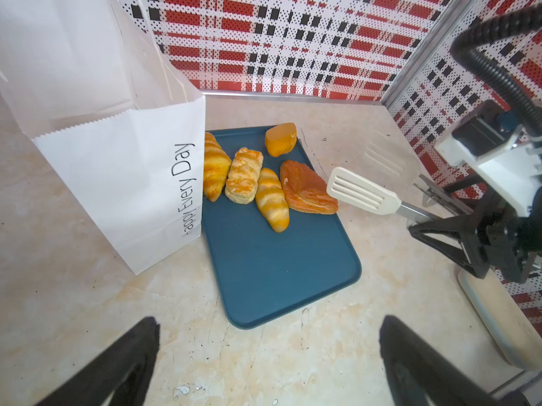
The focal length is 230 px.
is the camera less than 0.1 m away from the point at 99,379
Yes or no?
Yes.

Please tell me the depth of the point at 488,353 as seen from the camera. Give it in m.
Estimated at 0.440 m.

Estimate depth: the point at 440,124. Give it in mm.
Depth: 678 mm.

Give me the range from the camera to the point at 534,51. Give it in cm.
It's 48.9 cm away.

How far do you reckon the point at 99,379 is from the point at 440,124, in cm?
Looks like 86.7 cm.

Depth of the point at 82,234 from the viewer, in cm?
Roughly 35.7 cm.

